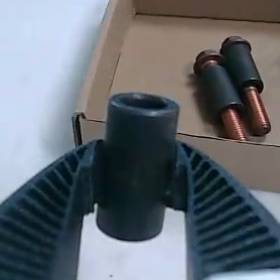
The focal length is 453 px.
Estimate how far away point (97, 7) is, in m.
0.365
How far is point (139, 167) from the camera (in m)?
0.120
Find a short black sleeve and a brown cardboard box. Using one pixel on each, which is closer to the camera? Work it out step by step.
Short black sleeve: pixel (137, 180), depth ≈ 12.1 cm
Brown cardboard box: pixel (246, 167), depth ≈ 22.4 cm
Compare the depths: 12.1 < 22.4
Closer: short black sleeve
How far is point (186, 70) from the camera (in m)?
0.303
